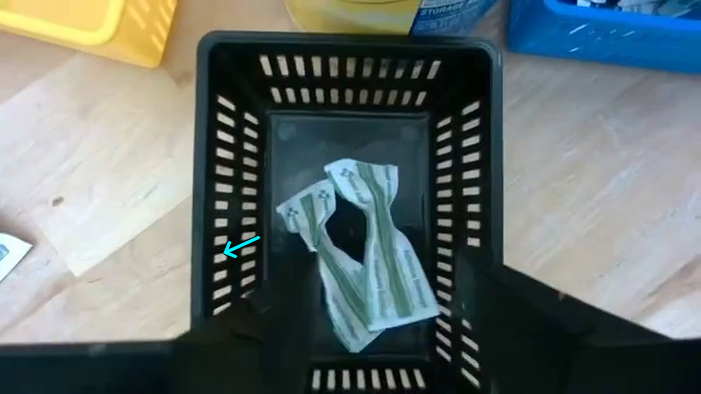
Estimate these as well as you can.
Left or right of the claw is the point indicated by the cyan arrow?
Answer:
Left.
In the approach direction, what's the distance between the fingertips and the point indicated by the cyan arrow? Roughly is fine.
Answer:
About 3 cm.
